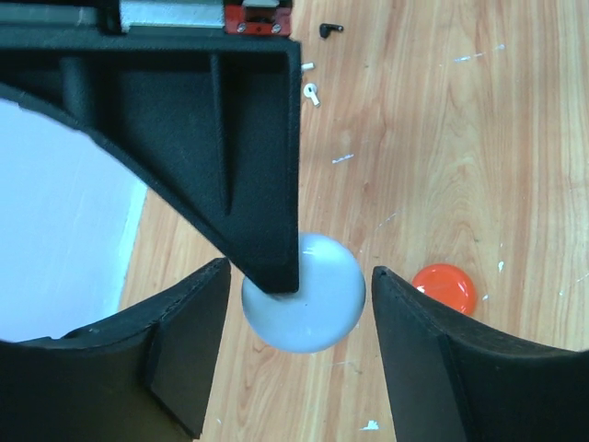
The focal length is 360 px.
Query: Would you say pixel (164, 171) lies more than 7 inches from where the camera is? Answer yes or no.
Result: No
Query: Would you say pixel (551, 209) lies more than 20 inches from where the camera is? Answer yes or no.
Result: No
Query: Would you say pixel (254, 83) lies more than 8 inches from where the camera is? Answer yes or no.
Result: No
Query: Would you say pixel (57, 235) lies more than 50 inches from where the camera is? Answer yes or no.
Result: No
